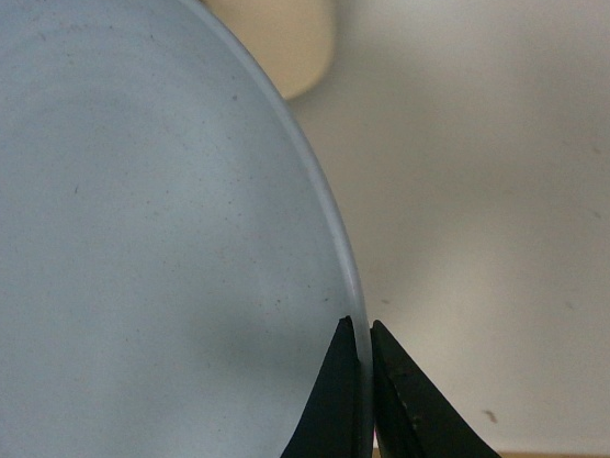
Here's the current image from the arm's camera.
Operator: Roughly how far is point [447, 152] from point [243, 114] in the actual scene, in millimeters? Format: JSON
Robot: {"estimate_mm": 221}
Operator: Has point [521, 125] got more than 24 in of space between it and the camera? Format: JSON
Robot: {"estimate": false}
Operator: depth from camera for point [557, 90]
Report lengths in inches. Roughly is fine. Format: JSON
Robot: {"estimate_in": 12}
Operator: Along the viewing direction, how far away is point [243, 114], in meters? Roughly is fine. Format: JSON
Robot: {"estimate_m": 0.11}
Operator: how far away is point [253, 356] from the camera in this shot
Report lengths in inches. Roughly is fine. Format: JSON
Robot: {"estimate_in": 5}
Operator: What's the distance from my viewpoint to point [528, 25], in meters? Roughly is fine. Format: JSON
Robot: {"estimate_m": 0.31}
